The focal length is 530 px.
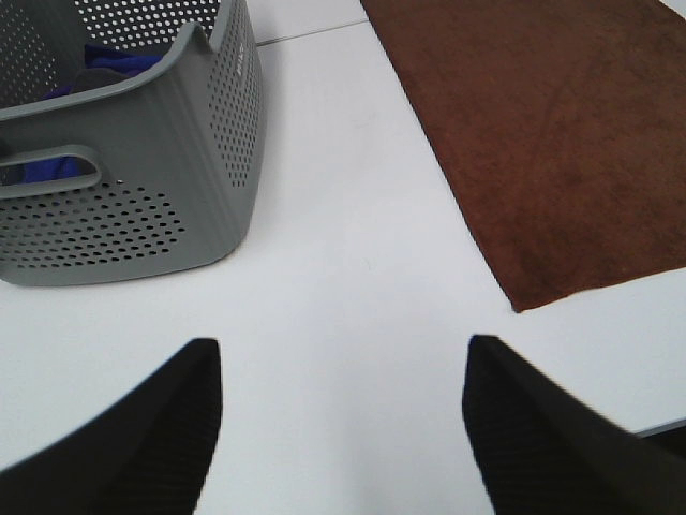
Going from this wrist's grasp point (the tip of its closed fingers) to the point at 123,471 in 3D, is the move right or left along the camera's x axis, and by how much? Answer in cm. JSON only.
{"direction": "left", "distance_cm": 2.8}

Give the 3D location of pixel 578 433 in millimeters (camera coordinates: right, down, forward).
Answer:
(35, 29, 79)

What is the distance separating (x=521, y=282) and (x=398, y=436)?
0.506ft

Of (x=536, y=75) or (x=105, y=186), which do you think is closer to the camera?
(x=105, y=186)

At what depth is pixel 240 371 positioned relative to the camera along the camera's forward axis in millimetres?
402

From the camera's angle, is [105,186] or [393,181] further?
[393,181]

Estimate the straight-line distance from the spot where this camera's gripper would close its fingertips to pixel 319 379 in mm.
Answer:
279

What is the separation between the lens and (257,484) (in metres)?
0.349

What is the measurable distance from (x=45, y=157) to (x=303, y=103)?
1.043 feet

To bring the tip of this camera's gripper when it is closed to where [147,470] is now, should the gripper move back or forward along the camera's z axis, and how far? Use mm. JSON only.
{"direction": "back", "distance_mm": 43}

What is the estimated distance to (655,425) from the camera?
0.340 m

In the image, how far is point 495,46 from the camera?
62.4 centimetres

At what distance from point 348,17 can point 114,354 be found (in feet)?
1.700

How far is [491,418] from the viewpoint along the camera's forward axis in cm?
10.3

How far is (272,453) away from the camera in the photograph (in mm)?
360

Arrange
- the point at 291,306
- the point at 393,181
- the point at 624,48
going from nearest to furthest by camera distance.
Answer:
the point at 291,306 → the point at 393,181 → the point at 624,48

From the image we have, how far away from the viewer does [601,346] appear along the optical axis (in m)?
0.377

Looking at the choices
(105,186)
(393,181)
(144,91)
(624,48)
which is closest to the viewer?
(144,91)

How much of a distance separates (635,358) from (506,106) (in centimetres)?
28.7

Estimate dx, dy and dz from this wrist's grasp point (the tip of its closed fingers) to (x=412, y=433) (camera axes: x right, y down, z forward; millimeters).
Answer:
(48, 102, 235)

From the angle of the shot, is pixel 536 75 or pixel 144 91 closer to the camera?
pixel 144 91

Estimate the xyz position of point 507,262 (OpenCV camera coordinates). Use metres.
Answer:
(0.135, 0.023, 0.430)

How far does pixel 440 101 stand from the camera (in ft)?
1.881

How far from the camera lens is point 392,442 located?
0.354 meters

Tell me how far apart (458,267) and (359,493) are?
7.40 inches

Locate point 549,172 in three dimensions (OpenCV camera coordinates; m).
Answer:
(0.190, -0.056, 0.486)

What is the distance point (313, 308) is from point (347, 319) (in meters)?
0.030
